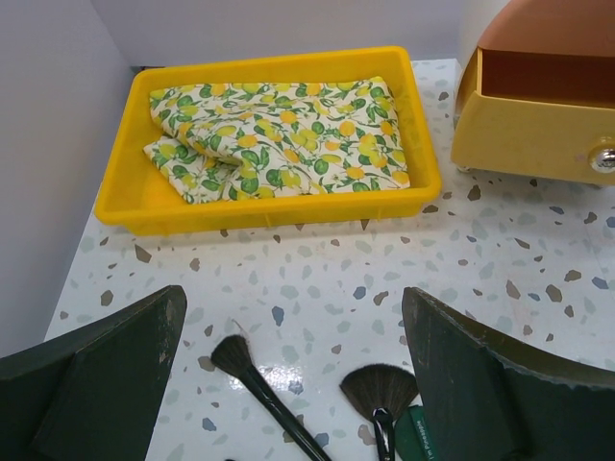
> Moving the green disc seen at [421, 437] the greatest distance sideways to touch a side border, which border, left or right, would it touch?
left
> Consider two statements: the fan-headed brush seen at [381, 392] is to the right of the round-headed brush seen at [258, 382], and the fan-headed brush seen at [381, 392] is to the left of the round-headed brush seen at [258, 382]. Which statement holds, the first claim or the second claim?
the first claim
> In a horizontally flipped copy of this photo, which side of the round-headed brush seen at [258, 382] would the fan-headed brush seen at [381, 392] be on: right or left?
left
> Which side edge, left or right, would the green disc seen at [421, 437] leave the frame through if it took the shortest horizontal path out?
right
